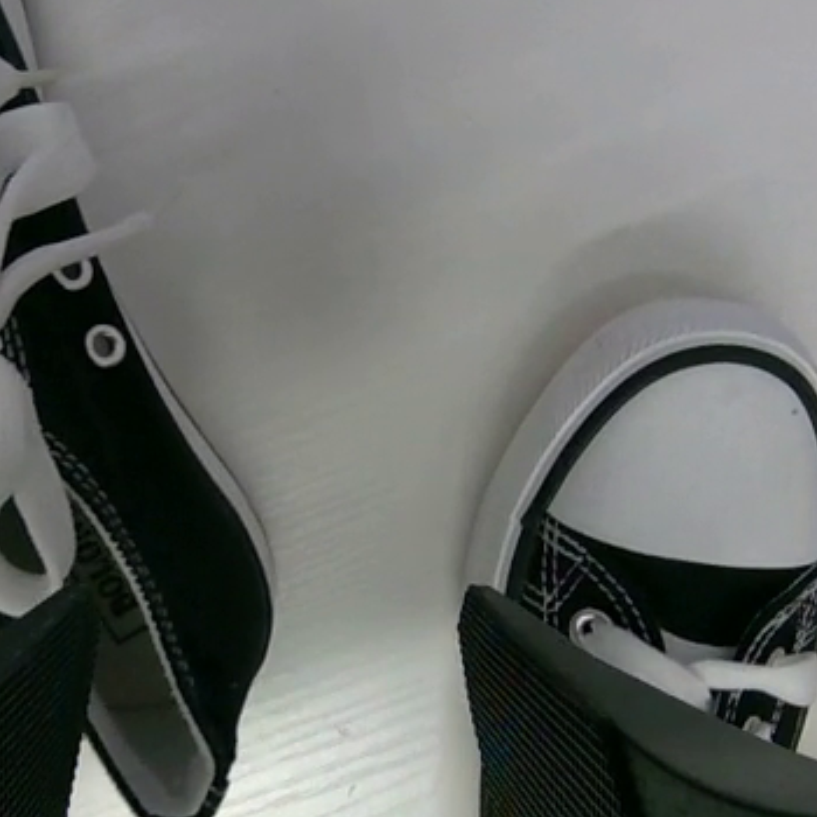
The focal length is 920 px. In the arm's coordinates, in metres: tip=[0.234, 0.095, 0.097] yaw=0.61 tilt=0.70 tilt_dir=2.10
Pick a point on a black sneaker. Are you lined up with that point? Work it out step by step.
Black sneaker: at (659, 517)
Spot straight below the gripper: (258, 529)
Offset right in the image: about 0.086 m
Offset up in the image: about 0.007 m
Image right, in the arm's axes = (cos(yaw), sin(yaw)) = (cos(0.61), sin(0.61)) = (0.820, 0.573)
Image up, in the arm's axes = (-sin(yaw), cos(yaw)) = (-0.573, 0.820)
Move = offset right * image right + offset up * image up = 0.086 * (0.820, 0.573) + 0.007 * (-0.573, 0.820) = (0.067, 0.055) m
New position = tip + move = (0.234, 0.095) + (0.067, 0.055) = (0.301, 0.150) m
Length of the move = sqrt(0.067^2 + 0.055^2) = 0.087 m
Lined up (within 0.02 m)? 0.087 >= 0.02, so no
